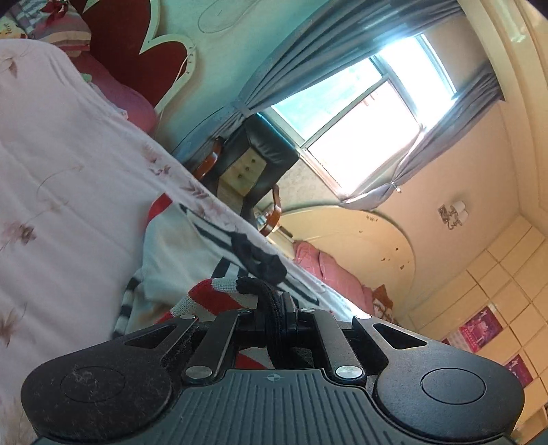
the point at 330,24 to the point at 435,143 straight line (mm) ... 1186
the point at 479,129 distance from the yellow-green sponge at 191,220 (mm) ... Not in this picture.
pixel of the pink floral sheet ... 61,191
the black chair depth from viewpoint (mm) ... 1604
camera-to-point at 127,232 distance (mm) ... 283
